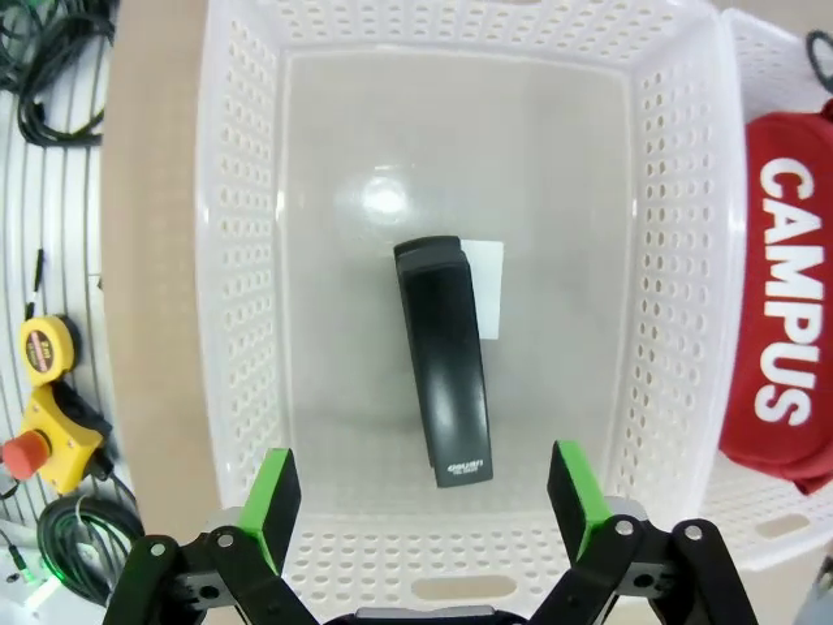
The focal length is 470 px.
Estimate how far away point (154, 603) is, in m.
0.072
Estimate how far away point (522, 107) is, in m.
0.221
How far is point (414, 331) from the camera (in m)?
0.190
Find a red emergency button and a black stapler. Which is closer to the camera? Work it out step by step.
Red emergency button: pixel (46, 438), depth ≈ 32.5 cm
Black stapler: pixel (444, 378), depth ≈ 19.6 cm
Comparison: 19.6 < 32.5
Answer: black stapler
